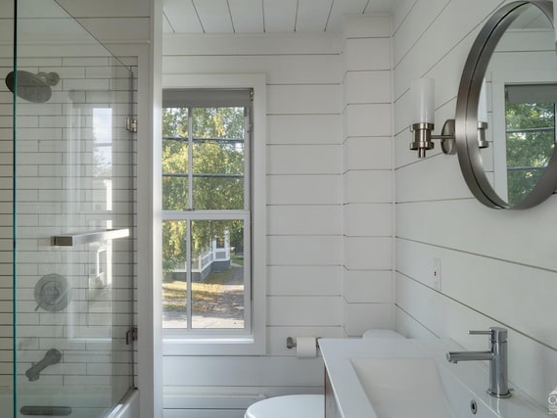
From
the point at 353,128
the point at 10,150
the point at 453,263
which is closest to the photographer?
the point at 453,263

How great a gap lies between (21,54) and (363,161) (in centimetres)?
152

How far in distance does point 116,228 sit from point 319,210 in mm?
1095

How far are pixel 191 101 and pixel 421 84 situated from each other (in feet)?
4.43

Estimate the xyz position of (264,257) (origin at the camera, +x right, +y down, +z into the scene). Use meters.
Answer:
(-0.08, 0.28, 2.11)

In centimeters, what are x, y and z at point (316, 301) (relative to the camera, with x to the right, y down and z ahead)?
(22, 54, 214)

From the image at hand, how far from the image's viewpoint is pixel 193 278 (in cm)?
219

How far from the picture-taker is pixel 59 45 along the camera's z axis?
4.28 ft

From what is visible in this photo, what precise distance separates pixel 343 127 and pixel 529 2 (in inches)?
50.6

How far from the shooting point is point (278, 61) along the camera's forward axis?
215 cm

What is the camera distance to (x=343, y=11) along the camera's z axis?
1.92 m

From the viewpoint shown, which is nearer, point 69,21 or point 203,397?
point 69,21

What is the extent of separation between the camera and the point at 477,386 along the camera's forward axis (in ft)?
3.13

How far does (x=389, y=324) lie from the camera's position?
195 centimetres

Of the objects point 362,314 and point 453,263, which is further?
point 362,314

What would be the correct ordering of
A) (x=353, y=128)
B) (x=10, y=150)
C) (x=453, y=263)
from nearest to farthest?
(x=453, y=263), (x=10, y=150), (x=353, y=128)

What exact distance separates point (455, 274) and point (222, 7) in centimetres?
164

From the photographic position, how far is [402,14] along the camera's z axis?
1.79m

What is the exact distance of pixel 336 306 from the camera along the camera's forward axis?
7.01ft

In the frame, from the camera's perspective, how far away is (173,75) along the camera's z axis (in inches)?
83.6

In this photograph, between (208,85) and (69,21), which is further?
(208,85)

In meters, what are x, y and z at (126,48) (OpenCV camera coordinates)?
(-0.73, -0.77, 1.74)

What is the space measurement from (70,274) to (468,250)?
139cm
